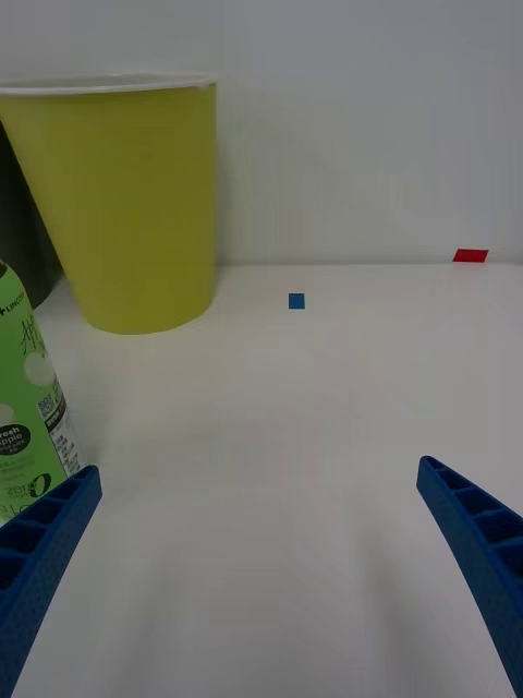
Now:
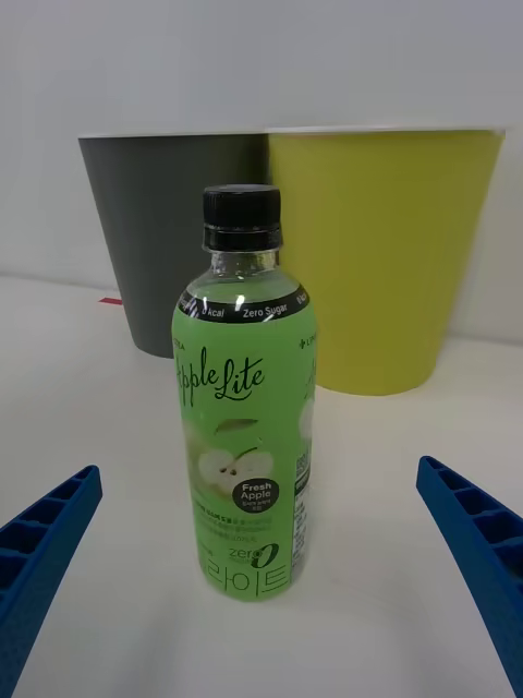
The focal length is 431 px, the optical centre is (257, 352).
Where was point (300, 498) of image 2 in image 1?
[57, 433]
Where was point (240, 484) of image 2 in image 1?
out of view
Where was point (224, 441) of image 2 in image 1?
out of view
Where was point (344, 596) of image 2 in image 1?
[123, 497]
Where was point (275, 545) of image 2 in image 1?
[46, 475]
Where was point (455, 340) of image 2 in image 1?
[236, 269]
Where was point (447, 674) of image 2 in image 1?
[195, 525]
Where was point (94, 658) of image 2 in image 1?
out of view
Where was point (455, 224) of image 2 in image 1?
[188, 171]
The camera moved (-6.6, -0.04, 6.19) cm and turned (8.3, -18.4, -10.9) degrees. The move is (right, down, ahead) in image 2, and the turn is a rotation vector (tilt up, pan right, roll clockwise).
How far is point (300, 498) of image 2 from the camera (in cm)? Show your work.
In image 1: (57, 433)
Lens distortion: small
With the camera's turn undone = (57, 433) rotated by (-8.3, 18.4, 10.9) degrees = (188, 464)
Parallax in x = 188 - 300 = -112 px
Pixels from centre = 188 - 257 = -69 px
Depth = (focal length * move right - pixels from centre * move ahead) / parallax = (431 * (-6.6) - (-69) * 6.19) / (-112) = (-2844.6 - (-427.11)) / (-112) = -2417.49 / (-112) = 21.6 cm
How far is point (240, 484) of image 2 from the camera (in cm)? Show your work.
In image 1: out of view, so can't triangulate
Estimated depth: about 19.1 cm
